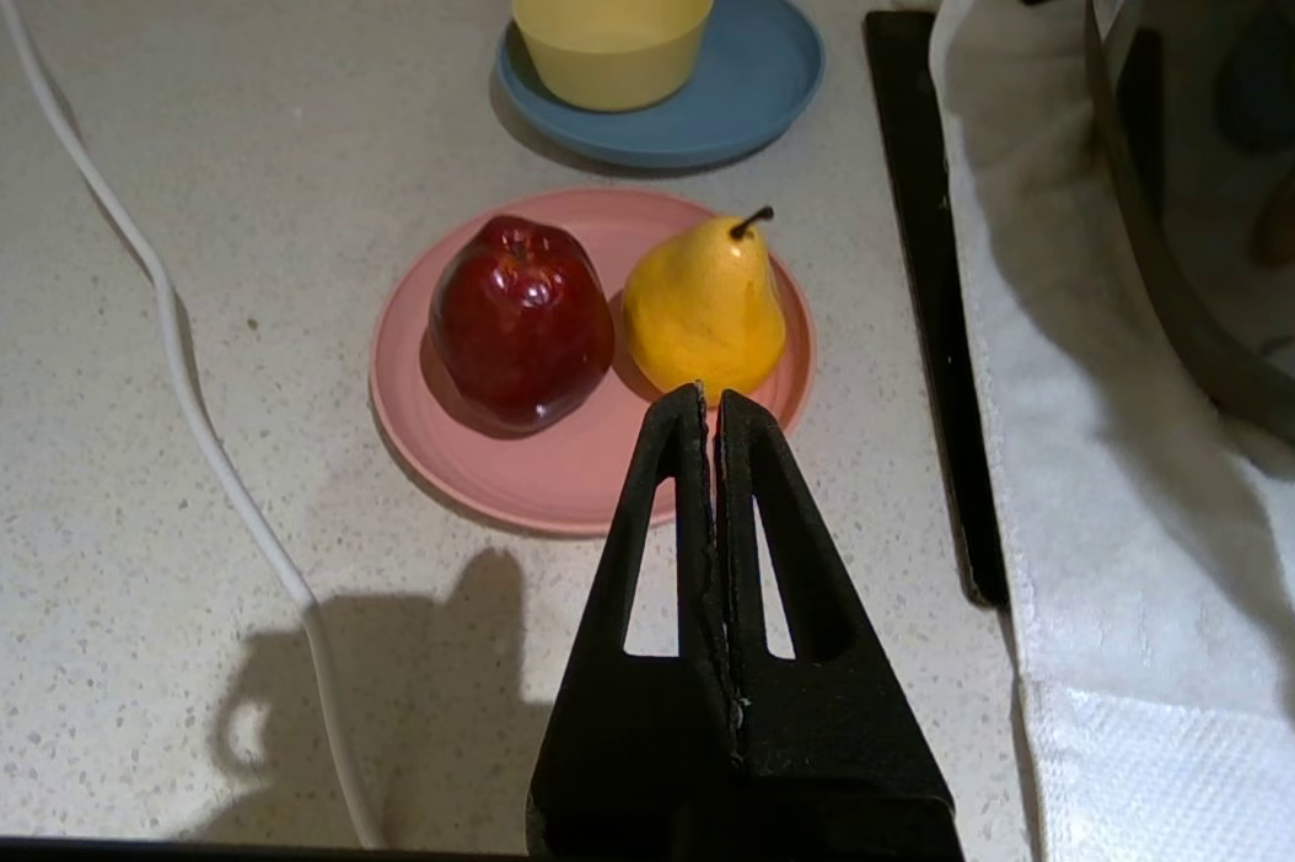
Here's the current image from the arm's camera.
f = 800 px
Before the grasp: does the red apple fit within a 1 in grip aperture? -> No
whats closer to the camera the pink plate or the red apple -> red apple
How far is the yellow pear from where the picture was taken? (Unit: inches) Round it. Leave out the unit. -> 12
